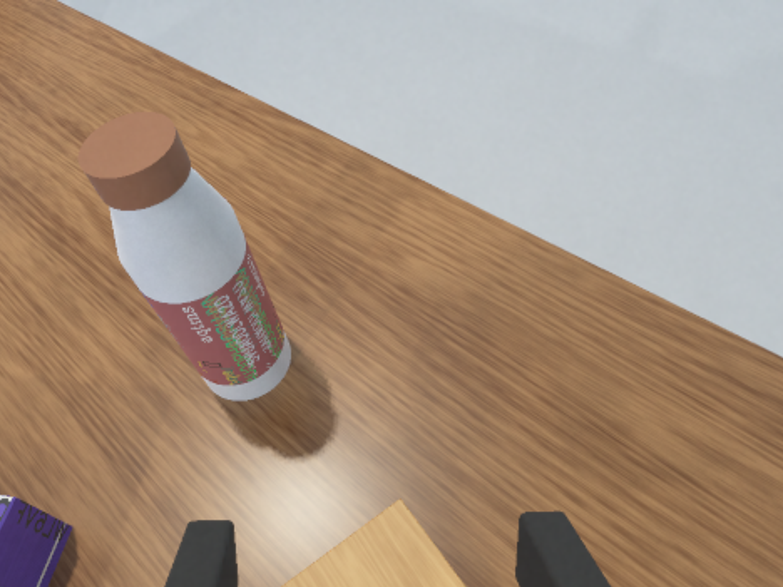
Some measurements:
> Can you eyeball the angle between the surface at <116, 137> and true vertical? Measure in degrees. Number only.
90
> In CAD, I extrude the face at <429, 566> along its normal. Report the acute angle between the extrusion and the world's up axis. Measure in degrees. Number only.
0
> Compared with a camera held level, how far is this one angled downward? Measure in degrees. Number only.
53
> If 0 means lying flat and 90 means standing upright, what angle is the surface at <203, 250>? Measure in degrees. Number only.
72
